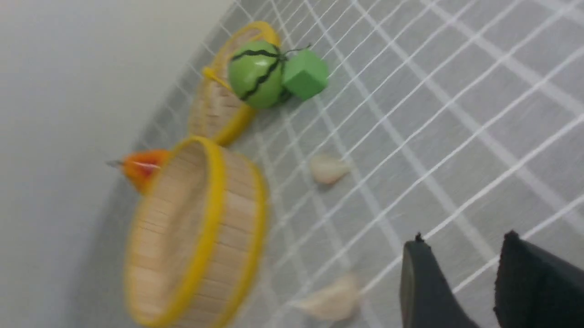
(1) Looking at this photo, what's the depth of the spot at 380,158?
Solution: 33.7 centimeters
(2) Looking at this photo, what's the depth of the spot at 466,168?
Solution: 26.9 centimeters
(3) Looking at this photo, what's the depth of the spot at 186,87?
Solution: 80.3 centimeters
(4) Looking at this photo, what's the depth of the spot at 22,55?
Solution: 69.5 centimeters
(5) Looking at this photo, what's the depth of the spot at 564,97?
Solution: 23.7 centimeters
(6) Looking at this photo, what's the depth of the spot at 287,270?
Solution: 38.9 centimeters
